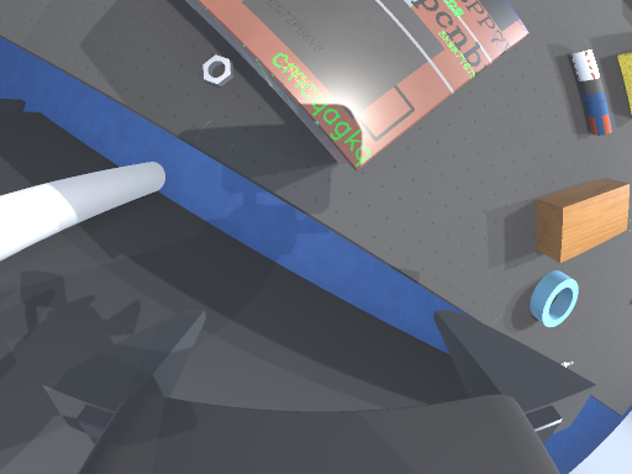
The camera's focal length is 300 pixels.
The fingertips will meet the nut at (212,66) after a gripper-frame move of 2.5 inches to the left, 4.5 inches up and 2.8 inches forward.
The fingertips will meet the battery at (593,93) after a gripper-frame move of 8.5 inches to the right, 5.1 inches up and 3.0 inches forward.
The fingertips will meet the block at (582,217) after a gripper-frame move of 7.7 inches to the right, 1.2 inches up and 2.3 inches forward.
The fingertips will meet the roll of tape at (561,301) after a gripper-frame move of 8.9 inches to the right, 2.2 inches down and 3.3 inches forward.
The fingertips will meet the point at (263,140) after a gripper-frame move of 1.3 inches to the left, 2.7 inches up and 3.0 inches forward.
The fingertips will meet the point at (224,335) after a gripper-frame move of 6.3 inches to the left, 9.3 inches down and 11.7 inches forward.
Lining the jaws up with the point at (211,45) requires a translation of 2.6 inches to the left and 5.1 inches up.
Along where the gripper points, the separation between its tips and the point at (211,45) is 3.0 inches.
